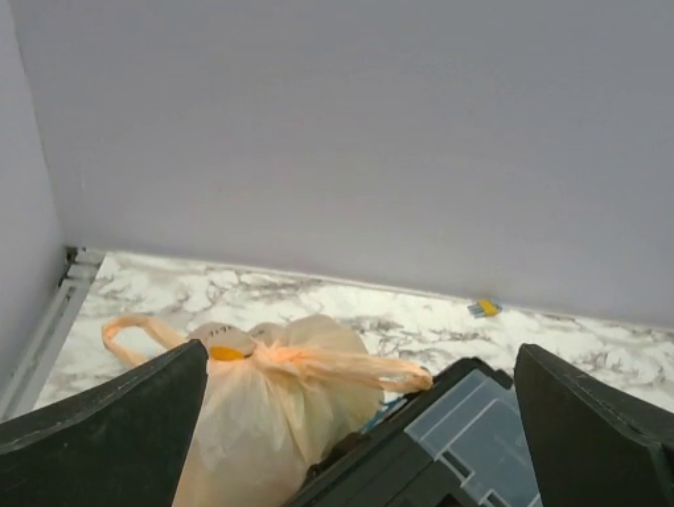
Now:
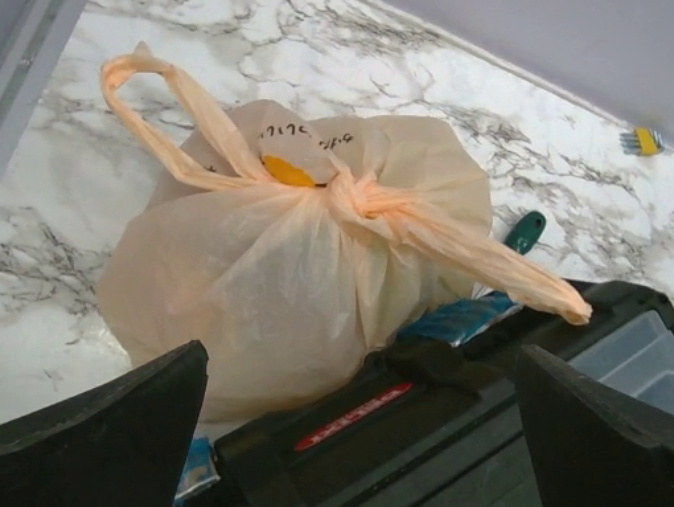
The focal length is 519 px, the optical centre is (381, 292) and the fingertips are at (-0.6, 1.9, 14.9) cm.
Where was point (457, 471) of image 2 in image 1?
[366, 482]
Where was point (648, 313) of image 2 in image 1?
[472, 371]
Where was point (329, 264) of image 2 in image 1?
[262, 398]
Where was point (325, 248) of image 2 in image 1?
[257, 390]
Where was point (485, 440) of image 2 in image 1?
[381, 461]
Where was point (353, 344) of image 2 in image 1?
[294, 461]
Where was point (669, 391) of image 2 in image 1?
[500, 410]
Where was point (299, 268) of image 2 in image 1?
[243, 405]
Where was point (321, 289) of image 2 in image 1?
[260, 415]
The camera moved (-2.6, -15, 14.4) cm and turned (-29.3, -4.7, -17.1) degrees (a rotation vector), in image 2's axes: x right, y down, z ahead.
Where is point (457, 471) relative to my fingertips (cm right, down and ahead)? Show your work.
In image 1: (366, 482)
Lens distortion: small
Without the rotation = (366, 482) rotated by (29.3, 4.7, 17.1) degrees = (395, 206)
Disparity in y = 206 - 471 = -265 px
Pixels from centre = 206 - 292 = -86 px
Depth = (focal length × move down - pixels from centre × move ahead) / disparity = (519 × (-15) - (-86) × 14.4) / (-265) = (-7785 - (-1238.4)) / (-265) = -6546.6 / (-265) = 24.7 cm
Right of the camera = (x - centre x) × depth / focal length = (457 - 381) × 24.7 / 519 = 3.6 cm
Down from the camera = (y - centre y) × depth / focal length = (471 - 292) × 24.7 / 519 = 8.5 cm
Offset = (right, down, depth) - fingertips = (3.6, 8.5, 24.7) - (-0.6, 1.9, 14.9) = (4.2, 6.6, 9.8) cm
Between the fingers? no
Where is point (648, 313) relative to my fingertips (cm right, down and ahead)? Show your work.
In image 1: (472, 371)
Lens distortion: small
Without the rotation = (472, 371) rotated by (29.3, 4.7, 17.1) degrees = (534, 132)
Disparity in y = 132 - 313 = -181 px
Pixels from centre = 132 - 292 = -160 px
Depth = (focal length × move down - pixels from centre × move ahead) / disparity = (519 × (-15) - (-160) × 14.4) / (-181) = (-7785 - (-2304)) / (-181) = -5481 / (-181) = 30.3 cm
Right of the camera = (x - centre x) × depth / focal length = (648 - 381) × 30.3 / 519 = 15.6 cm
Down from the camera = (y - centre y) × depth / focal length = (313 - 292) × 30.3 / 519 = 1.2 cm
Offset = (right, down, depth) - fingertips = (15.6, 1.2, 30.3) - (-0.6, 1.9, 14.9) = (16.2, -0.7, 15.4) cm
Between the fingers? no
